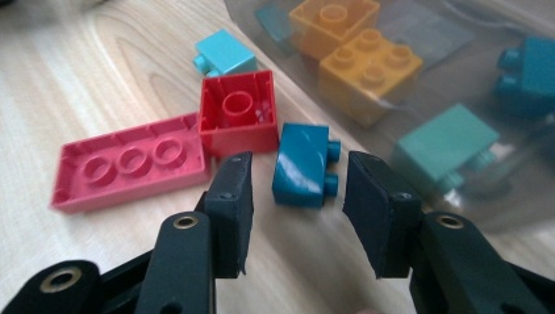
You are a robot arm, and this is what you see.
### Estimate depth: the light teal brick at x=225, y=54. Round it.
From the viewpoint of this photo, the light teal brick at x=225, y=54 is 0.15 metres away.

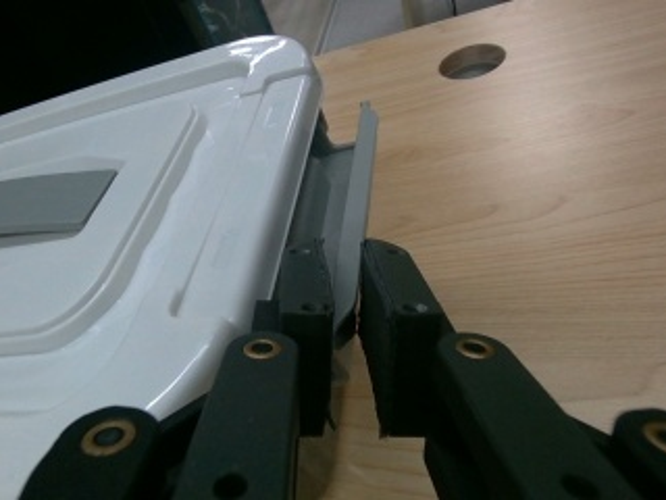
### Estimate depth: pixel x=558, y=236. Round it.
From the viewpoint of this photo, pixel x=558, y=236 is 0.23 metres away.

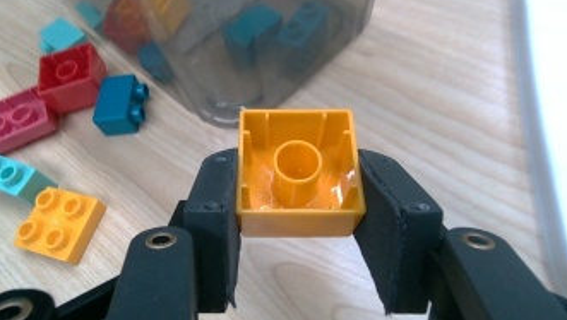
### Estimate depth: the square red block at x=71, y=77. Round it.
From the viewpoint of this photo, the square red block at x=71, y=77 is 0.20 metres away.

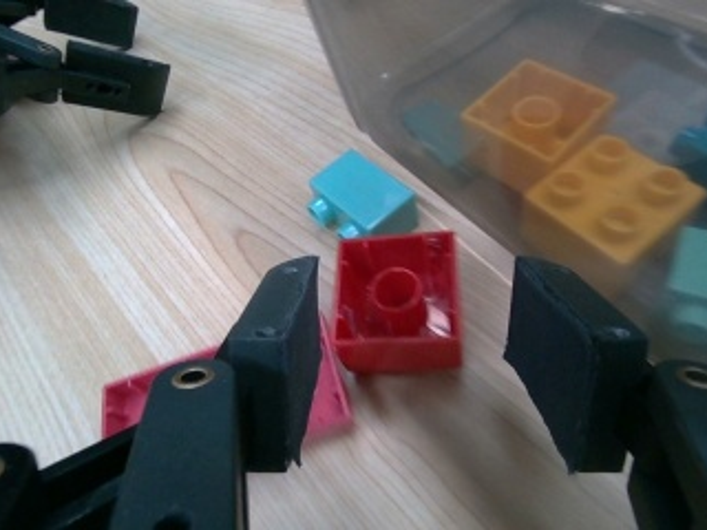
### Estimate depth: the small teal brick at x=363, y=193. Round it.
From the viewpoint of this photo, the small teal brick at x=363, y=193 is 0.15 metres away.

